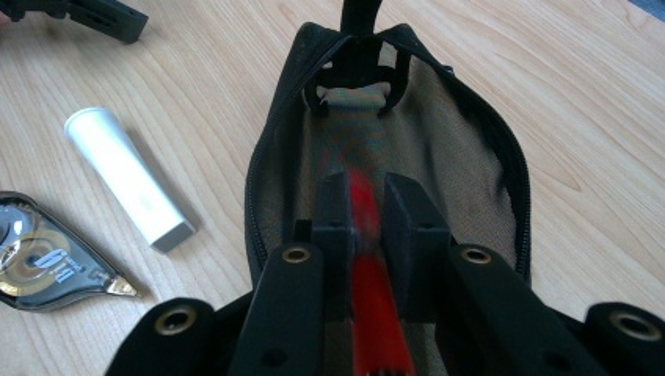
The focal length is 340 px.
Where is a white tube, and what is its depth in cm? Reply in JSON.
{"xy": [93, 129], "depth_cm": 17.7}
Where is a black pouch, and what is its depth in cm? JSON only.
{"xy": [375, 113], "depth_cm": 21.7}
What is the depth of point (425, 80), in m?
0.169
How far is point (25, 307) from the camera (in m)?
0.149
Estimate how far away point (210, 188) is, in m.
0.190
